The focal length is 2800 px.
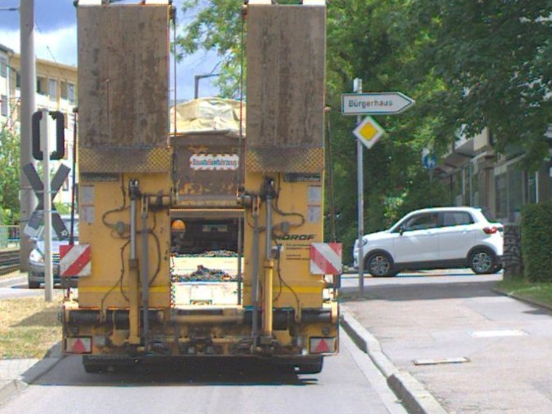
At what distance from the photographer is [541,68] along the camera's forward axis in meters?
55.8

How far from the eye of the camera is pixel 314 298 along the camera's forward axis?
81.7 ft

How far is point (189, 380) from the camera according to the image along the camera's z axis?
26.3 meters

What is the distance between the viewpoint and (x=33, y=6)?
7555cm
